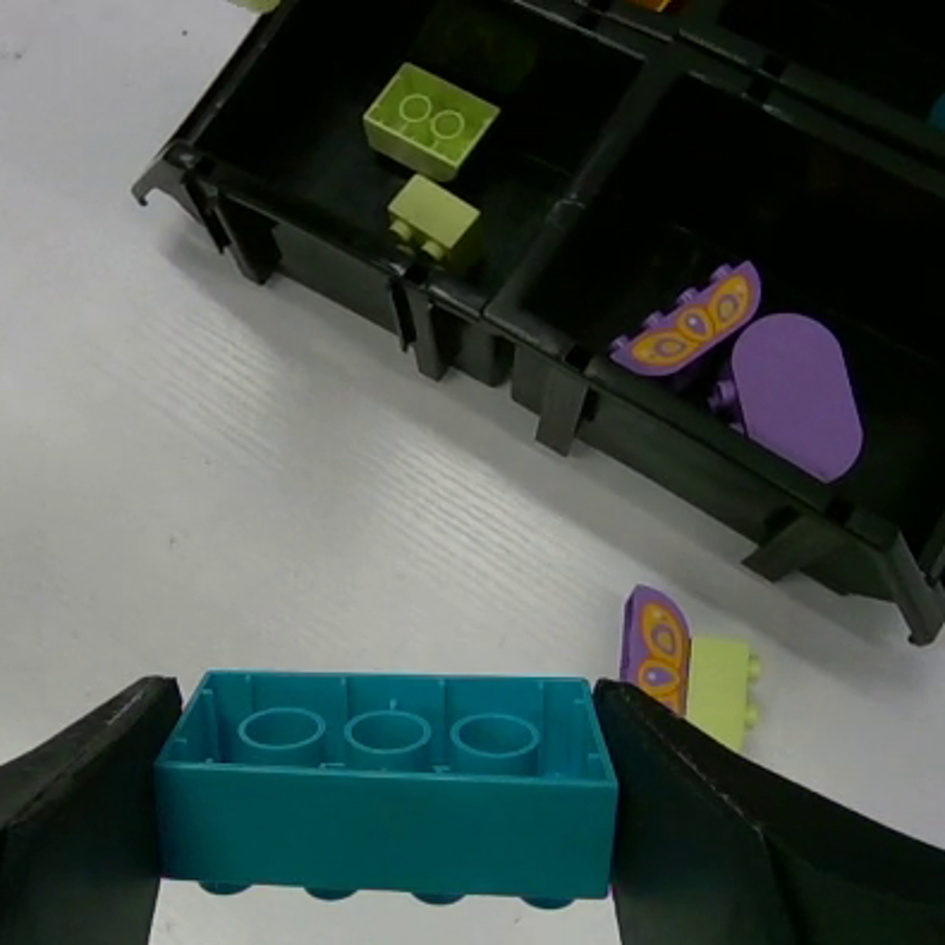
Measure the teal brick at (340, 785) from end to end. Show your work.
Physical size ≈ 6.2 cm
Edges: (156, 780), (617, 793)
Size in pixels = √((617 - 156)² + (793 - 780)²) = 461 px
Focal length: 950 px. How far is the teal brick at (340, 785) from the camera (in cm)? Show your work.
Distance = focal length × physical size / size in pixels = 950 × 6.2 / 461 = 12.8 cm
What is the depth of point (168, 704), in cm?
14.0
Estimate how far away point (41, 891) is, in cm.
9.1
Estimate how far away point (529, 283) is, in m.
0.30
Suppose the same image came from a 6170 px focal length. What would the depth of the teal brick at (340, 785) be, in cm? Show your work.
Distance = focal length × physical size / size in pixels = 6170 × 6.2 / 461 = 83.0 cm
